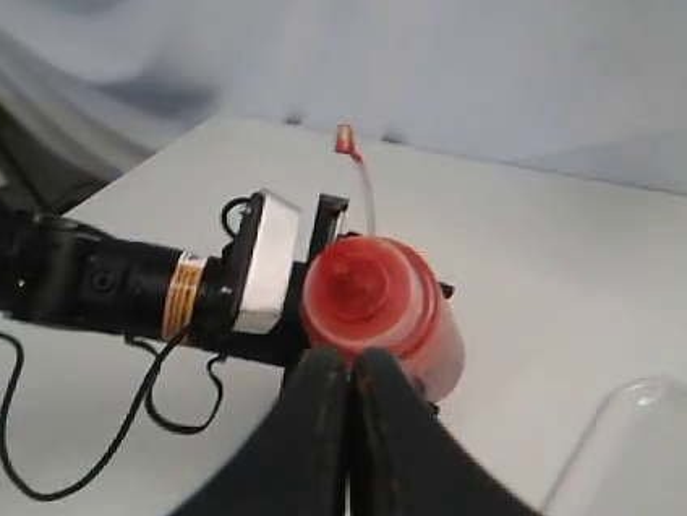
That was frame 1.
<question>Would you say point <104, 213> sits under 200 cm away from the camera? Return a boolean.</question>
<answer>true</answer>
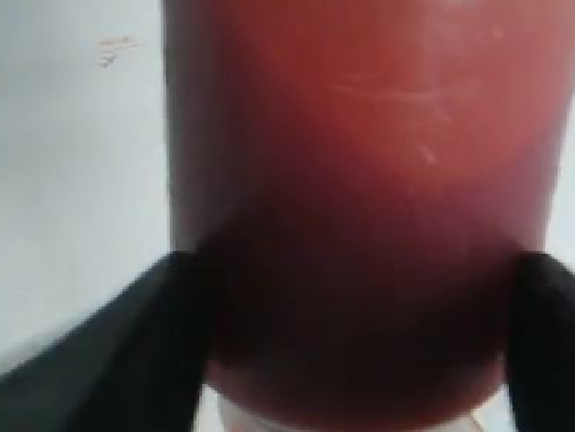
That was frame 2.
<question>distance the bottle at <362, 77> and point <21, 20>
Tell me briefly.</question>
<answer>Roughly 30.2 cm.</answer>
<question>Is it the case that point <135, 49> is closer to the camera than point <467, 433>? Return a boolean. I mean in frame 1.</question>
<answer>false</answer>
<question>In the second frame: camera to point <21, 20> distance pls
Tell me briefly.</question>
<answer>35.0 cm or so.</answer>
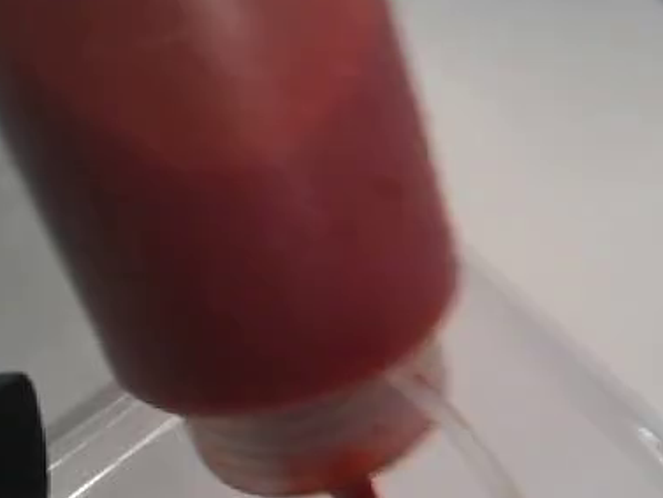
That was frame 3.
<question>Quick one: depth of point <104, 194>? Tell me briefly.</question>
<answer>The camera is 10.5 cm from point <104, 194>.</answer>
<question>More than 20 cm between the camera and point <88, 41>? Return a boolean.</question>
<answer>false</answer>
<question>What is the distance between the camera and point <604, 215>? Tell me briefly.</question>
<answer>Approximately 39.4 cm.</answer>
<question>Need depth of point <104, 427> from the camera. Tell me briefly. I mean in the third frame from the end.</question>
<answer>Maybe 71.4 cm.</answer>
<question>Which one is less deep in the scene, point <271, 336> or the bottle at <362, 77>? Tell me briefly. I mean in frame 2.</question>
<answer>The bottle at <362, 77>, it seems.</answer>
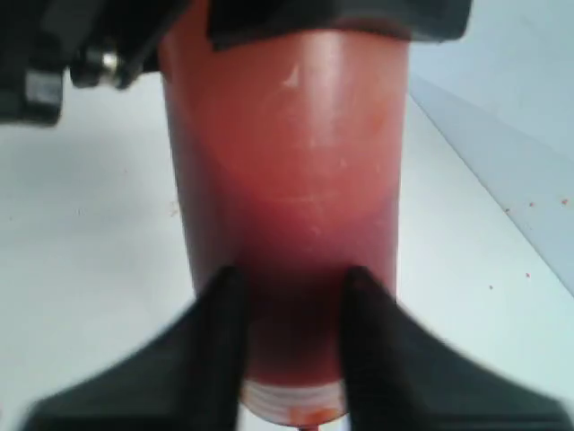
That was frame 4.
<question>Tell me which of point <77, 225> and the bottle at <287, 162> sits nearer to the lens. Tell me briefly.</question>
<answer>The bottle at <287, 162> is closer to the camera.</answer>
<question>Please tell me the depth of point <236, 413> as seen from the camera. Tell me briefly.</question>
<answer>Somewhere near 10.5 cm.</answer>
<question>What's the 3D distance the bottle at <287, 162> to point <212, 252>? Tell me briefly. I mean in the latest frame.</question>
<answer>Somewhere around 3.2 cm.</answer>
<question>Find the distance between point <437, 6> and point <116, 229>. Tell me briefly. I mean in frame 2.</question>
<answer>About 26.0 cm, straight-line.</answer>
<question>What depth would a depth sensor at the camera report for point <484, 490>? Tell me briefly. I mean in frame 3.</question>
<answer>I'd say 31.8 cm.</answer>
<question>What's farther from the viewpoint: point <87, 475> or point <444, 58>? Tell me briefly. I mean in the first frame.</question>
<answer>Farther: point <444, 58></answer>
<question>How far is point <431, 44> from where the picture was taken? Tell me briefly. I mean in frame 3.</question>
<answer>About 43.6 cm from the camera.</answer>
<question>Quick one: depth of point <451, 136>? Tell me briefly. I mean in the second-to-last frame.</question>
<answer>40.5 cm.</answer>
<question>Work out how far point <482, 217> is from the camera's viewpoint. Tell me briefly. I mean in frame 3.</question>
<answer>About 38.4 cm.</answer>
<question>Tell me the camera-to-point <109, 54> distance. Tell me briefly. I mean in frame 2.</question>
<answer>About 35.6 cm from the camera.</answer>
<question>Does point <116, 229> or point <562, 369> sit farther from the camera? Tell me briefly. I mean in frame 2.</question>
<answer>I think point <116, 229>.</answer>
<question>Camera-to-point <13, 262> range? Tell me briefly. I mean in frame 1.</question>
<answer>Maybe 44.0 cm.</answer>
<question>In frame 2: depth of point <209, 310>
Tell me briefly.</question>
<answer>Depth: 11.8 cm.</answer>
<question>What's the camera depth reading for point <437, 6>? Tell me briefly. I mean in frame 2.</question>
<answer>Point <437, 6> sits about 8.5 cm away.</answer>
